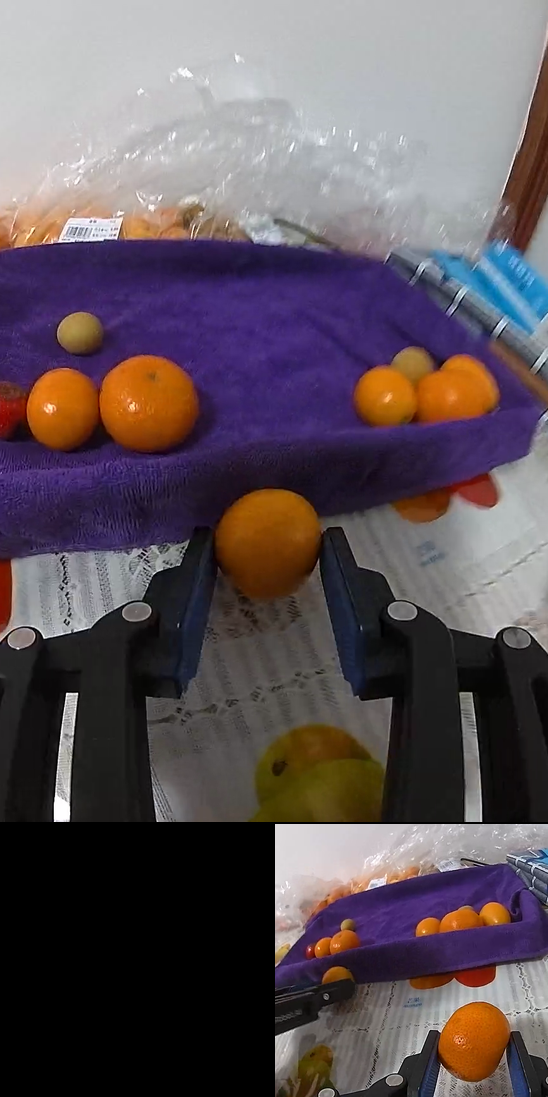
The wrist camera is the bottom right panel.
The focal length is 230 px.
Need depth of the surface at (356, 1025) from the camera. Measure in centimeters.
20.3 centimeters.
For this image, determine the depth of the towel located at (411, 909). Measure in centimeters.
35.7 centimeters.
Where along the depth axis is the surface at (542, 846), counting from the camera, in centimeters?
36.3 centimeters.
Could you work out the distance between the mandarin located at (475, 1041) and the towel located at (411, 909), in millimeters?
291 millimeters.
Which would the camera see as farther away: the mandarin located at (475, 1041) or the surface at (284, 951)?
The surface at (284, 951).
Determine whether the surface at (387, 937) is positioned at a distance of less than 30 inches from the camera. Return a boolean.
True
